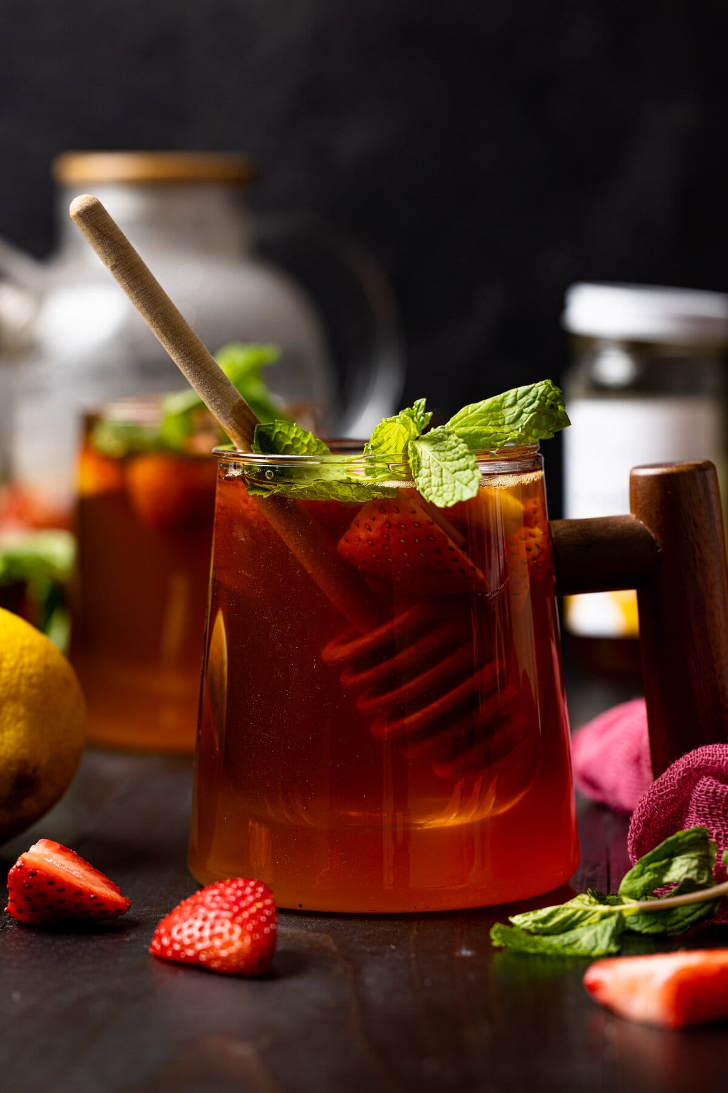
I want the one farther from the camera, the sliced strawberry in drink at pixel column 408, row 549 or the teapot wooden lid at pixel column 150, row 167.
Looks like the teapot wooden lid.
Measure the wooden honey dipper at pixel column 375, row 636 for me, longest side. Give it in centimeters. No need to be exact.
Probably 15 cm.
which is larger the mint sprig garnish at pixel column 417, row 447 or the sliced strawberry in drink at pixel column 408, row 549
That's the mint sprig garnish.
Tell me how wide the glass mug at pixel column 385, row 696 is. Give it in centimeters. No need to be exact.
Maybe 10 cm.
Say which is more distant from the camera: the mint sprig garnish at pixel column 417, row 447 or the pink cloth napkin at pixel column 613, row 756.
I'd go with the pink cloth napkin.
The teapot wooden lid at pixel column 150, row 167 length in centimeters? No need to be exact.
7 cm, roughly.
